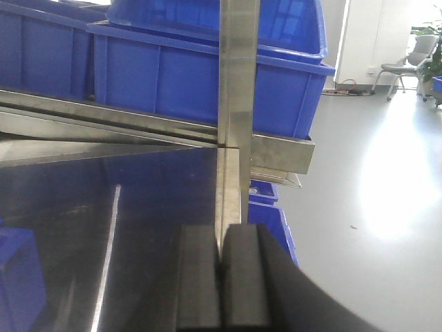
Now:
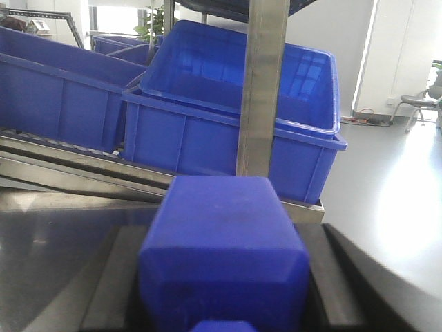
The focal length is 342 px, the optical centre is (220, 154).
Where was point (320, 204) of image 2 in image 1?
[309, 139]
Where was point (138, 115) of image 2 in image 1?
[107, 50]
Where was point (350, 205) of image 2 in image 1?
[338, 169]
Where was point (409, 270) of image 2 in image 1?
[400, 224]
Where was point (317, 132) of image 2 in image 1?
[303, 57]
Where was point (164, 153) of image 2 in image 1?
[140, 93]
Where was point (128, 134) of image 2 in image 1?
[98, 73]
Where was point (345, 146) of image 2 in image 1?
[334, 68]
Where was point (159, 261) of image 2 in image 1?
moved
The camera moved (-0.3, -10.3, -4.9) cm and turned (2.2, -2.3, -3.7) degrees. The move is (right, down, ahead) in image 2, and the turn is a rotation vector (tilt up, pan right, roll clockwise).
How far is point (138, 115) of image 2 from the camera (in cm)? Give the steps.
Match in image 1: (107, 50)
Lens distortion: small
With the camera's turn undone = (107, 50) rotated by (-2.2, 2.3, 3.7) degrees = (130, 59)
Disparity in y = 59 − 115 = -56 px
Pixels from centre = 59 − 154 = -95 px
Depth = (focal length × move down − pixels from centre × move ahead) / disparity = (342 × (-10.3) − (-95) × (-4.9)) / (-56) = (-3522.6 − 465.5) / (-56) = -3988.1 / (-56) = 71.2 cm
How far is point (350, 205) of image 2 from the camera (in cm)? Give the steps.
Match in image 1: (338, 169)
Lens distortion: small
With the camera's turn undone = (338, 169) rotated by (-2.2, 2.3, 3.7) degrees = (352, 191)
Disparity in y = 191 − 205 = -14 px
Pixels from centre = 191 − 154 = 37 px
Depth = (focal length × move down − pixels from centre × move ahead) / disparity = (342 × (-10.3) − 37 × (-4.9)) / (-14) = (-3522.6 − (-181.3)) / (-14) = -3341.3 / (-14) = 238.7 cm
